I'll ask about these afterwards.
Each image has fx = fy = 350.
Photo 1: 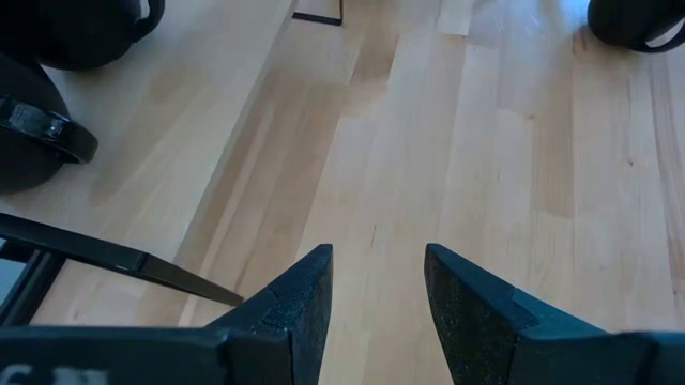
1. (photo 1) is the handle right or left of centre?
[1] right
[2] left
[2]
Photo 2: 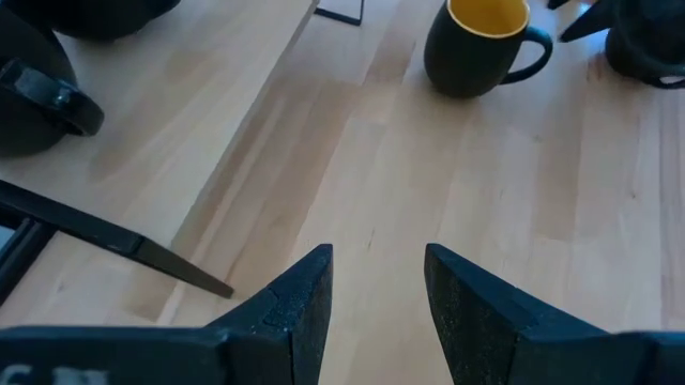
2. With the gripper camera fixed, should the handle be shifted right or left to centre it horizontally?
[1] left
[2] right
[2]
